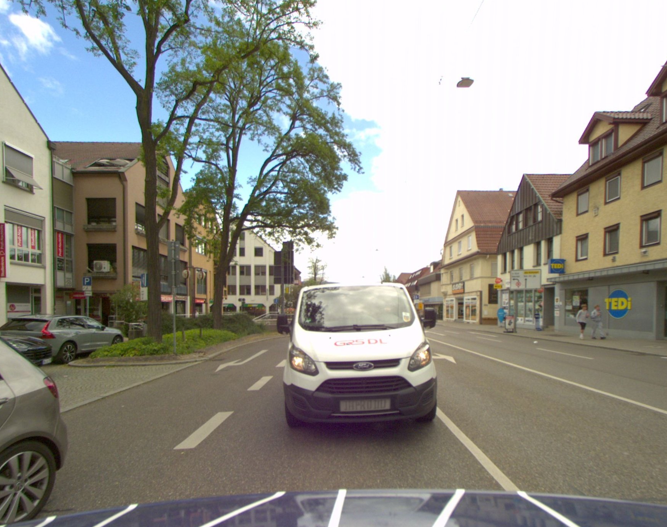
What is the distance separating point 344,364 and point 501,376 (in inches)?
226

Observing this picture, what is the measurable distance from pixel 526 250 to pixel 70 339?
90.7 ft

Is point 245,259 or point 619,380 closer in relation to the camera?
point 619,380

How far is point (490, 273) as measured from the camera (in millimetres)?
34322

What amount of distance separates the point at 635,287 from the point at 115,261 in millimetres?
31465

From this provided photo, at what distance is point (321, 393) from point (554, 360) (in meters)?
9.68

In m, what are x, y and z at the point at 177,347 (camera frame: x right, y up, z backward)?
(-5.75, -3.15, -12.72)

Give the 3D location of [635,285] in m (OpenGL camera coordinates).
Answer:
(14.26, -1.10, -16.09)

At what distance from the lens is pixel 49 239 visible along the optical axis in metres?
22.1

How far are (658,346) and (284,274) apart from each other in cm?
1983

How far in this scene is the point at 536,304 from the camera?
2458cm

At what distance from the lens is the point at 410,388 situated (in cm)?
364

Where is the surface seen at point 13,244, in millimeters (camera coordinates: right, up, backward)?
(-17444, 873, -19953)

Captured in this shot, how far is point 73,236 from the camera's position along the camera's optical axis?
25743 millimetres

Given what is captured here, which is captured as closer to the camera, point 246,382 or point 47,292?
point 246,382

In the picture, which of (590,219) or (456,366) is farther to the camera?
(590,219)

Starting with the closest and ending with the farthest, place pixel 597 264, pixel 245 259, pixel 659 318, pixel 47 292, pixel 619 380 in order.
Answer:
pixel 619 380, pixel 659 318, pixel 597 264, pixel 47 292, pixel 245 259

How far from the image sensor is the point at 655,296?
14989mm

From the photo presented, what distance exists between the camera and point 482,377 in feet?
24.9

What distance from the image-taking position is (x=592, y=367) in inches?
349

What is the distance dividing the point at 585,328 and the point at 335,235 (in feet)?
45.4

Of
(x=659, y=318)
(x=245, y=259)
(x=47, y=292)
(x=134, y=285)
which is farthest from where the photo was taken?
(x=245, y=259)

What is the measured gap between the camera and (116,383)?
8.55m
